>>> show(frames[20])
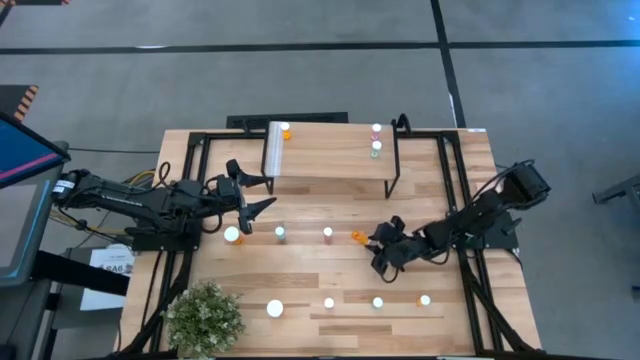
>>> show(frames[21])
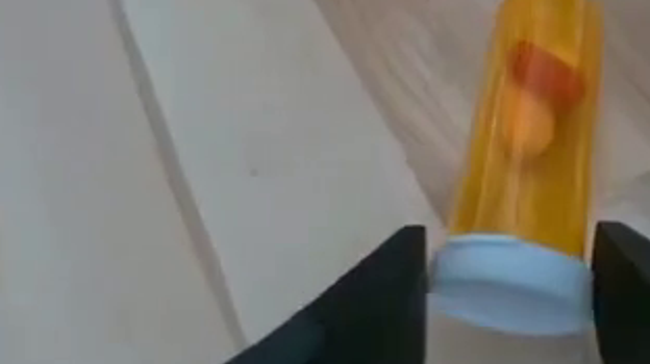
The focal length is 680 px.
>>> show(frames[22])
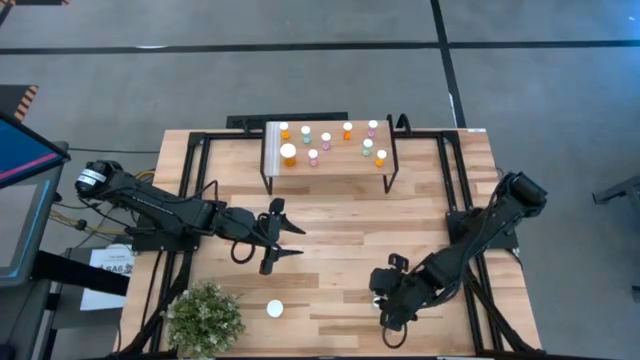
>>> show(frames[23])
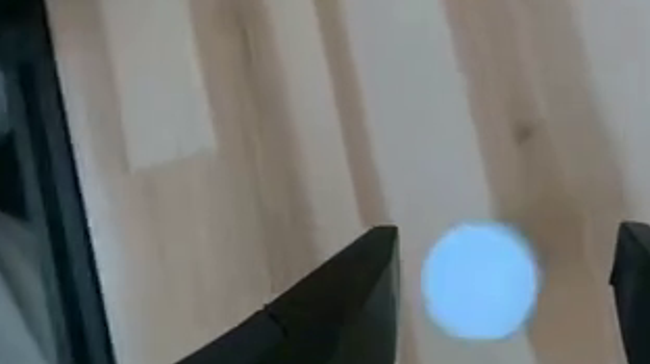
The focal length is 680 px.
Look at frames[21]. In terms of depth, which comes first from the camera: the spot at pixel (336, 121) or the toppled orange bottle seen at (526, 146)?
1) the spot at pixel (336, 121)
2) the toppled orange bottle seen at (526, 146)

2

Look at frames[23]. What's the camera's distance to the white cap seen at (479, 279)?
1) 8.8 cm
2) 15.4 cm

2

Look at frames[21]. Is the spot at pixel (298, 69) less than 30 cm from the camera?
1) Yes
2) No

1

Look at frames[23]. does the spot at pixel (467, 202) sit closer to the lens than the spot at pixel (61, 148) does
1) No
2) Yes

2

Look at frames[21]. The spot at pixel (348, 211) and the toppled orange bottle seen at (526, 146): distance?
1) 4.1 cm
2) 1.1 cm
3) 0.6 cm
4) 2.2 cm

1

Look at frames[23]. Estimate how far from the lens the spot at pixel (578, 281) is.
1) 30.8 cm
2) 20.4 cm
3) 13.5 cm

2

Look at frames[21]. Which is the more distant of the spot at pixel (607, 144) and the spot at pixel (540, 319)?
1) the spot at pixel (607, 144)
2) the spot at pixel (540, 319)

1

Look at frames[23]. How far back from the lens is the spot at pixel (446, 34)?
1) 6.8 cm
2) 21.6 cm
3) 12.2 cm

2

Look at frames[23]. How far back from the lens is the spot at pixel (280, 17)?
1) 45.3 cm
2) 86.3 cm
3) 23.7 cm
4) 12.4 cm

3

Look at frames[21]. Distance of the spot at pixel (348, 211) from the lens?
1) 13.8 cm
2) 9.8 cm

1

